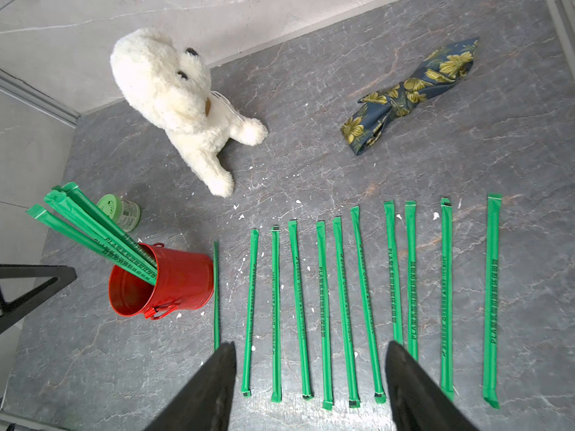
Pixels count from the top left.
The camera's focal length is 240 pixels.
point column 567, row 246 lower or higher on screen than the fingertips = higher
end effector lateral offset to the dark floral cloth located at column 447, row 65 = right: 7 inches
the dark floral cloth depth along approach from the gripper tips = 13 inches
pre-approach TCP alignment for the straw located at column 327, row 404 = right: 1 inch, down: 10 inches
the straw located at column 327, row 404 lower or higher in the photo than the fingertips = lower
